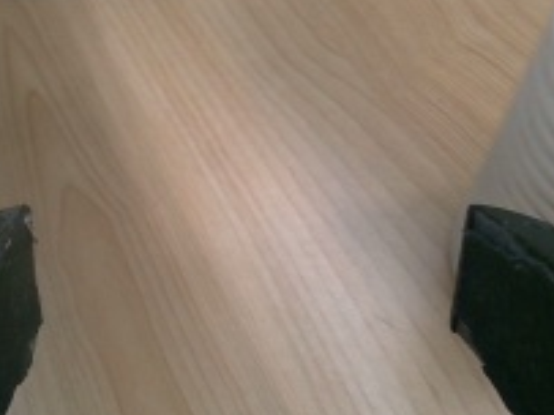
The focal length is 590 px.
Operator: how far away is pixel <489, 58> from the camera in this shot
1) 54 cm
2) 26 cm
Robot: 2) 26 cm
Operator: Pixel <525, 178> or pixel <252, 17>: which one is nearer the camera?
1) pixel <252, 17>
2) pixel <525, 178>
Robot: 2) pixel <525, 178>
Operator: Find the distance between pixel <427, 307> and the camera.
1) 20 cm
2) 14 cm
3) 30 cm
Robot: 1) 20 cm
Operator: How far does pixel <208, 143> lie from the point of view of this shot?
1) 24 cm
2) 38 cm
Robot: 1) 24 cm
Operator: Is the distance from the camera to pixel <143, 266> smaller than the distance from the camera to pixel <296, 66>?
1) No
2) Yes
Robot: 2) Yes
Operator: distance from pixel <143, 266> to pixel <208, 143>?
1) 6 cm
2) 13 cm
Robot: 1) 6 cm
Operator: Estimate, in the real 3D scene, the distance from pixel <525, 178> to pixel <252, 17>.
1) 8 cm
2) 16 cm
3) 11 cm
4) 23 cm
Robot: 2) 16 cm
